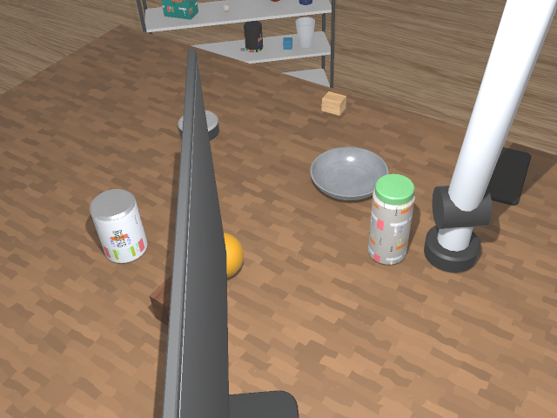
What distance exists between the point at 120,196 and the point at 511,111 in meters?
0.601

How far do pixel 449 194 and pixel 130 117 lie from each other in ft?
2.474

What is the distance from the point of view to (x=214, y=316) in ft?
1.909

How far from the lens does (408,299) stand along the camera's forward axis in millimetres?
935

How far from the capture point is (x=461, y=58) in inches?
108.16

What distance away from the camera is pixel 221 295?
68.5 cm

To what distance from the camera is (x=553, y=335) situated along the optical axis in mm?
877

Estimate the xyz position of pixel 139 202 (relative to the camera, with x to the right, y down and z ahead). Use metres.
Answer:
(-0.262, -0.012, 1.125)

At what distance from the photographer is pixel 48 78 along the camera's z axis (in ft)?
4.829

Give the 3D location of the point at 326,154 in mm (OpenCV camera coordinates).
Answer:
(93, -105, 1156)

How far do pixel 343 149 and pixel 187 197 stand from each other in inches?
29.21

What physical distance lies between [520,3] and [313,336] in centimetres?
52.3

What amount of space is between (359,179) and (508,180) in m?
0.274

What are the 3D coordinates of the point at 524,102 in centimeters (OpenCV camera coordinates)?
(101.1, -43.8, 247.4)

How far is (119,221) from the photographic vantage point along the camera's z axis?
94.7 centimetres

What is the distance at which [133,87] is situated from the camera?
1.424m

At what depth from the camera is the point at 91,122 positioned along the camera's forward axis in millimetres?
1326

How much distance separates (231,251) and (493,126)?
427mm
